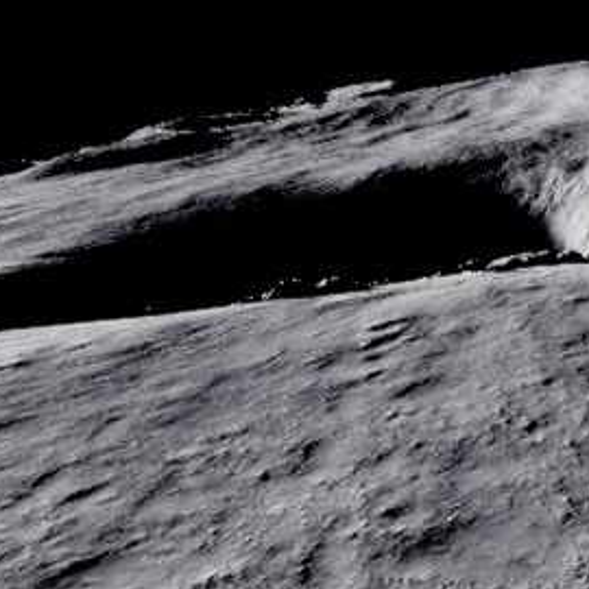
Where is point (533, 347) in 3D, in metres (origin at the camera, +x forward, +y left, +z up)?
(12.82, -4.31, -0.89)

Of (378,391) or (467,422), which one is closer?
(467,422)

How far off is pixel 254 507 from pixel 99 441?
3986mm

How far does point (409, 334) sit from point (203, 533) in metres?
7.11

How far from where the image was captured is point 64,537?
9.37 meters

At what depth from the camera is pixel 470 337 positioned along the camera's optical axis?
1397 cm

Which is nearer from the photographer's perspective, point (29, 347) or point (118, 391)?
point (118, 391)

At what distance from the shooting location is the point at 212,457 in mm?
10825

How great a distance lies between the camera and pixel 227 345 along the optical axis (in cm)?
1626

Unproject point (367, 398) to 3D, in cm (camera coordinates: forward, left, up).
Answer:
(1191, -121, -164)

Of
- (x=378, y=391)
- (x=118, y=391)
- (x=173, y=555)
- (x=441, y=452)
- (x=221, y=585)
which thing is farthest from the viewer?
(x=118, y=391)

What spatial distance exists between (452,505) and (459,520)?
1.02ft

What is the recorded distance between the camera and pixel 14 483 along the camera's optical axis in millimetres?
11165

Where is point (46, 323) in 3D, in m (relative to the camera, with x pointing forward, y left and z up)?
(75.15, 26.11, -2.68)

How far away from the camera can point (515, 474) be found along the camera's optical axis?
8.96 m

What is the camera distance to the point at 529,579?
7.17m

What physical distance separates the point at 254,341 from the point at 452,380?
555cm

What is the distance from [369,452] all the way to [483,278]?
1034cm

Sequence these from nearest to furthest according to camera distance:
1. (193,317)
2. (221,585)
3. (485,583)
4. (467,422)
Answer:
(485,583) < (221,585) < (467,422) < (193,317)

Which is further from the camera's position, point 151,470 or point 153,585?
point 151,470

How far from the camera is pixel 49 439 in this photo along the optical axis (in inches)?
497

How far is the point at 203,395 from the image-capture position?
1336 cm

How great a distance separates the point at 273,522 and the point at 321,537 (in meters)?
0.73
